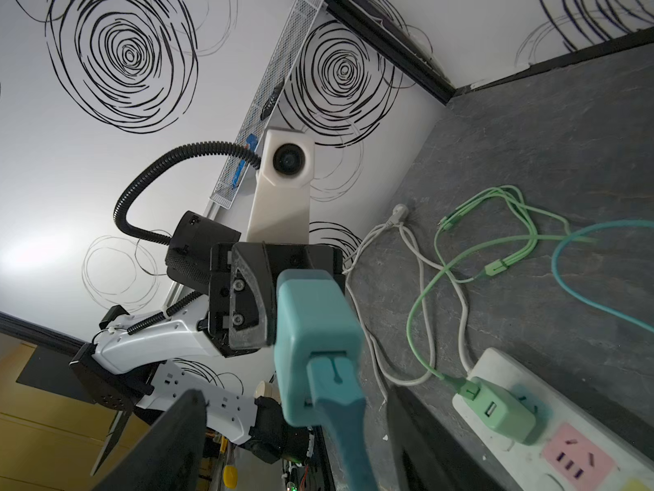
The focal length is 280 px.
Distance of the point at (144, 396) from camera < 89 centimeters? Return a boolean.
true

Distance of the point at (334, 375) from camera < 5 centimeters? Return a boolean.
false

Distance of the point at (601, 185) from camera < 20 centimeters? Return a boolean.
false

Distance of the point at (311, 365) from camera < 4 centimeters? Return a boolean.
false

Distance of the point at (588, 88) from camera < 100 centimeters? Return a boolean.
true

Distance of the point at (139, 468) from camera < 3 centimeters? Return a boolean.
false

